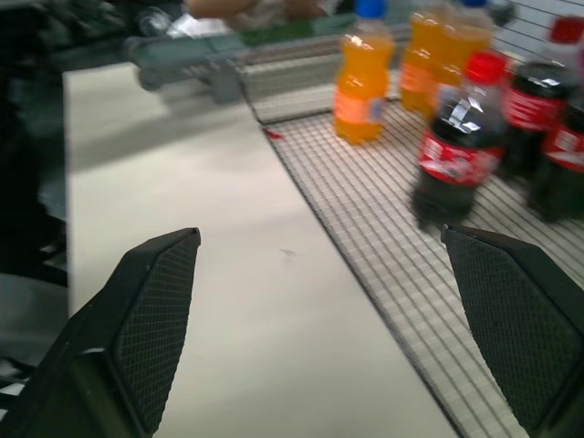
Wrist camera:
Q1. I want to know how far the spot at (522, 258) is from the camera. Tell me briefly.
A1. The camera depth at the spot at (522, 258) is 0.072 m.

Q2. Report the depth value at the spot at (137, 424). Tell me briefly.
A2. The spot at (137, 424) sits 0.063 m from the camera.

Q3. Relative to the camera, is the spot at (232, 60) nearer than the spot at (411, 363)? Yes or no?
A3. no

Q4. the depth at the spot at (205, 139)? Tell me briefly.
A4. The camera depth at the spot at (205, 139) is 0.474 m.

